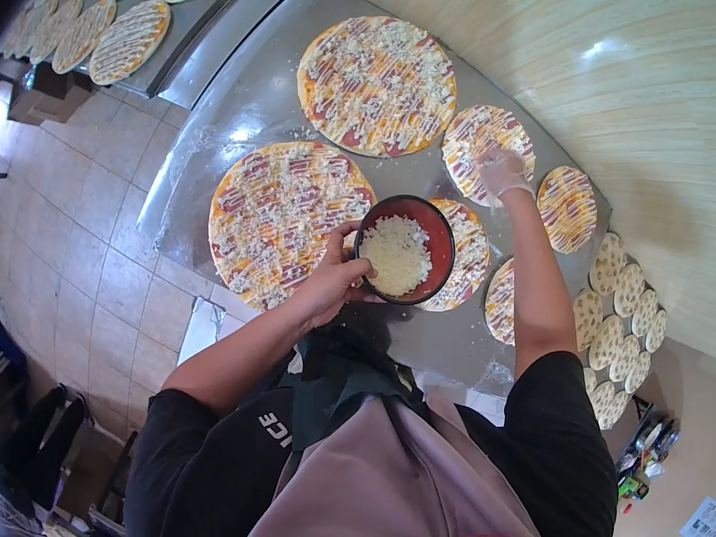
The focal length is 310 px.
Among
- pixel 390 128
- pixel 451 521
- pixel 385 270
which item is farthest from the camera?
pixel 390 128

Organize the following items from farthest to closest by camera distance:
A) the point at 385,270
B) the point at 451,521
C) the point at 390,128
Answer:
the point at 390,128 > the point at 385,270 > the point at 451,521

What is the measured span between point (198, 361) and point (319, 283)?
173 millimetres

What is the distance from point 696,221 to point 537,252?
59.3 centimetres

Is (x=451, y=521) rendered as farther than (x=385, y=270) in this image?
No

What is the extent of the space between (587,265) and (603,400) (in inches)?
26.47

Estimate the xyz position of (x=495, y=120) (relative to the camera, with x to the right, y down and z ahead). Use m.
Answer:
(0.253, -0.294, 0.514)

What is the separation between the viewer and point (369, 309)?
1.878 ft

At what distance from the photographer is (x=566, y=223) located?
58.4 centimetres

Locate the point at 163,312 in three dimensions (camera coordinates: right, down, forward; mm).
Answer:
(-877, 174, 1189)

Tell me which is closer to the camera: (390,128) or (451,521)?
(451,521)

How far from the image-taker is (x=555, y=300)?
35.0 centimetres

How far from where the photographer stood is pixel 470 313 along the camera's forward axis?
0.615 meters

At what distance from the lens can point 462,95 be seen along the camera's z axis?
0.512m

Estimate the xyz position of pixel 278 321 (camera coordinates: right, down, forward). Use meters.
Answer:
(-0.092, 0.059, 0.345)

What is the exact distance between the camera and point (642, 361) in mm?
858

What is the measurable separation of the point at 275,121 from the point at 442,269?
36.5 centimetres

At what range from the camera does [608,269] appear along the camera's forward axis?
721mm

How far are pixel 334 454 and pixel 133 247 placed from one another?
54.14 inches

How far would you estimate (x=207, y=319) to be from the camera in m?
1.214

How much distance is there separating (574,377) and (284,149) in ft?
1.679

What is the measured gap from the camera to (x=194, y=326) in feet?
3.968
